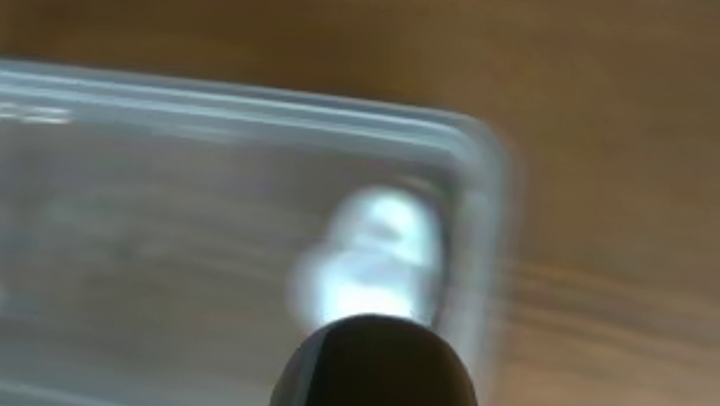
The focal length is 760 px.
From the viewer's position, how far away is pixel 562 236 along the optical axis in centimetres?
34.4

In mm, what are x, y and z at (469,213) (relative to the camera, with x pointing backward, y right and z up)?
(-350, 50, -6)

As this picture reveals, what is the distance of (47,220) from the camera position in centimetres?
38.1

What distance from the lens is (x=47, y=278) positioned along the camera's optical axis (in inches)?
14.97

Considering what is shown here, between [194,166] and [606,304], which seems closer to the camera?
[606,304]

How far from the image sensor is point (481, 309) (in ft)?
1.140

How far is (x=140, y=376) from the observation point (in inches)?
14.62

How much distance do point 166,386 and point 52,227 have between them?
0.100 metres

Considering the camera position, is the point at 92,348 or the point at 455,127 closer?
the point at 455,127

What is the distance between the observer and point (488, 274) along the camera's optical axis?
34.8cm

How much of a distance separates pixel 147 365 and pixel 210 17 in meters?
0.173

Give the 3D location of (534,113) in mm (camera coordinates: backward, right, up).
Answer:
(-348, 78, 39)

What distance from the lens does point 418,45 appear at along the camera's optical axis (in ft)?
1.170

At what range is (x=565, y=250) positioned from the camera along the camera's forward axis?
1.126 ft

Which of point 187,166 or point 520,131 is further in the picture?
point 187,166

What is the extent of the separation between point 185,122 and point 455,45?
0.438 feet

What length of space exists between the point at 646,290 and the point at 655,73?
0.095 m

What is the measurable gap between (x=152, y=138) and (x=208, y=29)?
2.34 inches

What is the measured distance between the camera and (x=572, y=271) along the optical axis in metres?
0.342

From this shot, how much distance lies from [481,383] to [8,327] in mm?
243

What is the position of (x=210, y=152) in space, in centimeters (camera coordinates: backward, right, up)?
(-37.0, -7.3, 2.4)
